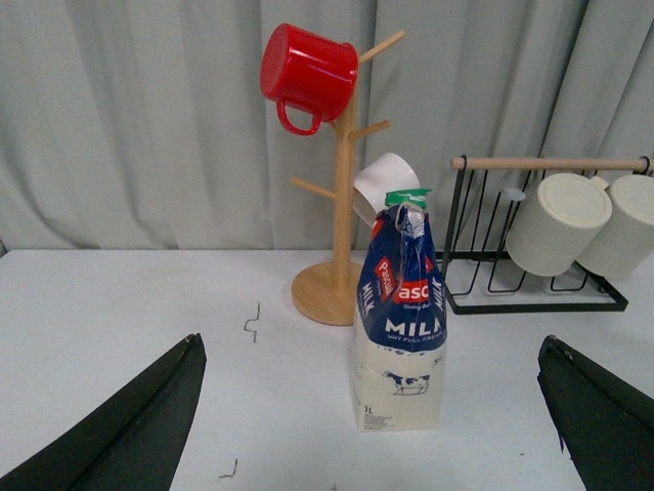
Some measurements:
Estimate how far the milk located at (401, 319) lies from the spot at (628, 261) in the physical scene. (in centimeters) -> 34 cm
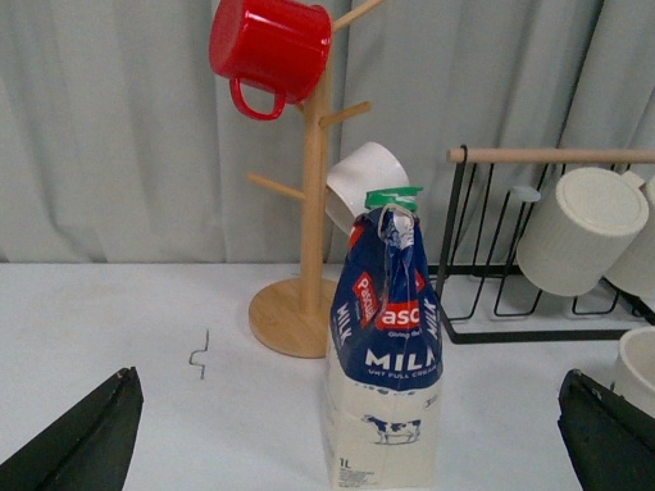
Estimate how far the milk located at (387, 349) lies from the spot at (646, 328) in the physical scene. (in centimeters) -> 24 cm
